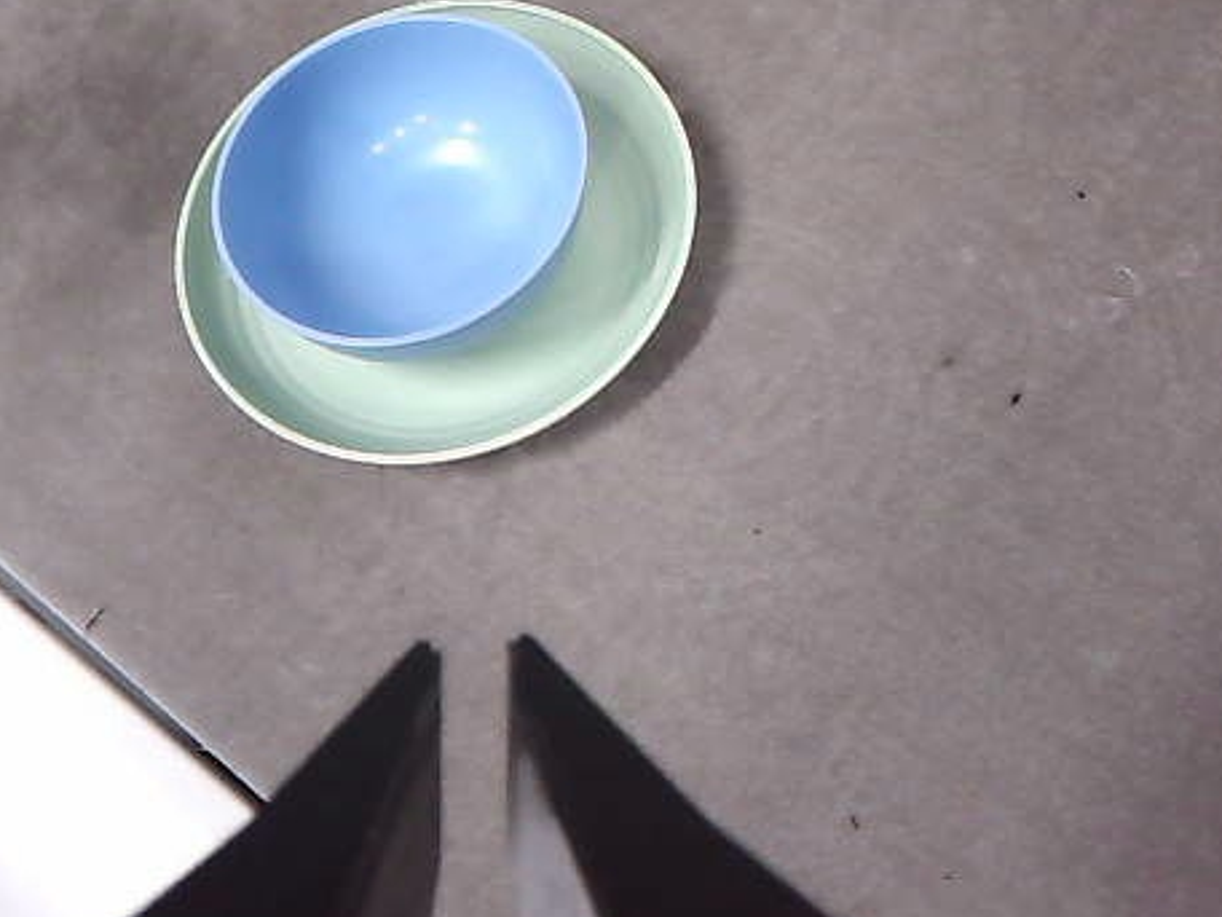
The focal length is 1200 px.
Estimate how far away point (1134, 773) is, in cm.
35.3
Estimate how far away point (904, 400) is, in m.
0.411
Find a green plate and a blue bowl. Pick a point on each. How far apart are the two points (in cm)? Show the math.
Green plate: pixel (438, 406), depth ≈ 43.4 cm
Blue bowl: pixel (403, 164), depth ≈ 46.9 cm
Offset across the image ≈ 9.5 cm
Depth offset = 46.9 - 43.4 = 3.5 cm
Distance = √(offset across the image² + depth offset²) = √(9.5² + 3.5²) = 10.1 cm
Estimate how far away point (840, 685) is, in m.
0.379
